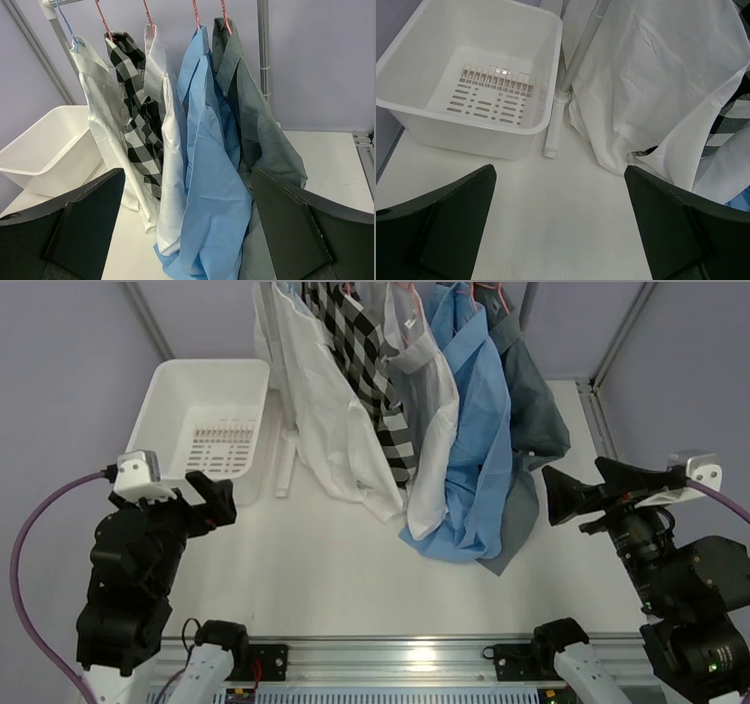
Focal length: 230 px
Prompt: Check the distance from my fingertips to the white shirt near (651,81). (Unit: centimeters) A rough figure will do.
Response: 33 cm.

